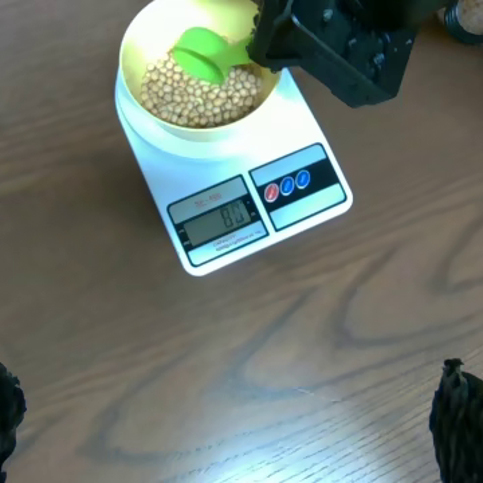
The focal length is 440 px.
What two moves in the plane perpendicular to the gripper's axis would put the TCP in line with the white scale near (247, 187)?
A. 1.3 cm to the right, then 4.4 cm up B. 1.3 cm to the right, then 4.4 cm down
B
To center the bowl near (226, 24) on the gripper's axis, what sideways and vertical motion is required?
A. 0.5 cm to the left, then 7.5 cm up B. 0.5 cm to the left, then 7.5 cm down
A
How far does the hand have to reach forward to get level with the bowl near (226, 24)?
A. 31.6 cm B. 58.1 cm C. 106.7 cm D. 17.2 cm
A
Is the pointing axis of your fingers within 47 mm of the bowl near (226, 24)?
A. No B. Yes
A
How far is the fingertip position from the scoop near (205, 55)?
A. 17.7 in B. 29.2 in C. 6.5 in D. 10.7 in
D
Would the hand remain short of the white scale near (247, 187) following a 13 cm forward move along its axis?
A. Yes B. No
A
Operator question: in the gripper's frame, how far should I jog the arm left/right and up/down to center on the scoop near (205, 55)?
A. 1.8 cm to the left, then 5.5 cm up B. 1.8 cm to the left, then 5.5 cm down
A
